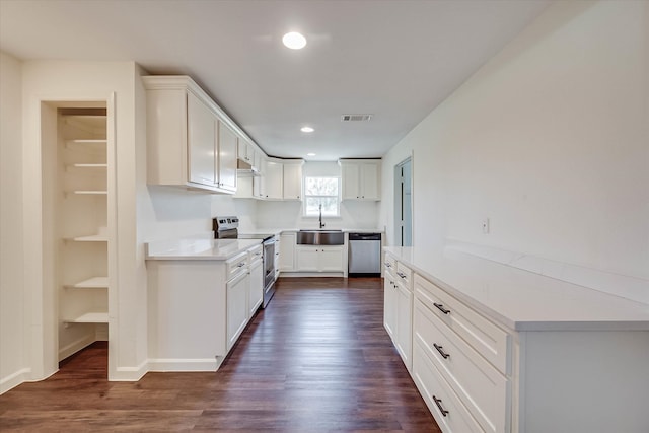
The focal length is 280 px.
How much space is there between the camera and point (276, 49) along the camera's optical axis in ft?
6.33

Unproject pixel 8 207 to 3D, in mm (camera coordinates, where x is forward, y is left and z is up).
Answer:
(2006, 2232, 64)

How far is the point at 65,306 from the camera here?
2.34 meters

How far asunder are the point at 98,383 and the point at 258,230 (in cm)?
374

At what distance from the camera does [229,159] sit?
3.22 m

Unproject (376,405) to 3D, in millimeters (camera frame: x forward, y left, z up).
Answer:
(1814, -334, -1205)

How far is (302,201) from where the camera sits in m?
6.07

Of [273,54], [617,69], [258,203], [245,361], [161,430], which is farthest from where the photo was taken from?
[258,203]

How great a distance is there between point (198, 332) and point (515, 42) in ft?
9.82

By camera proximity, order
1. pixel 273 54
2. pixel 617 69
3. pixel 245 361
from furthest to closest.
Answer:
pixel 245 361
pixel 273 54
pixel 617 69

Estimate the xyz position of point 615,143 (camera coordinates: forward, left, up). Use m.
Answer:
(1.19, -1.22, 0.31)

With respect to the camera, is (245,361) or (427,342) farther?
(245,361)

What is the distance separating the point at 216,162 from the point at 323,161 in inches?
138

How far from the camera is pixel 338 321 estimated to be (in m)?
3.18

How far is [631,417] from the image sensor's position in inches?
37.0

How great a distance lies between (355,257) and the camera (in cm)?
546

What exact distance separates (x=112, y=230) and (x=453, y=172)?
9.30 feet

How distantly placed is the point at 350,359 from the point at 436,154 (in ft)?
7.17

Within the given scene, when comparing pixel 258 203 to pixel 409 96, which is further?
pixel 258 203

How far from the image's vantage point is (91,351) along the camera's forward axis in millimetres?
2555

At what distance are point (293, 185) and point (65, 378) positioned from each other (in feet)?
13.9

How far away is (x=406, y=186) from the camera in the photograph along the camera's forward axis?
459 cm

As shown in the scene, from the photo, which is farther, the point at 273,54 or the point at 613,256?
the point at 273,54
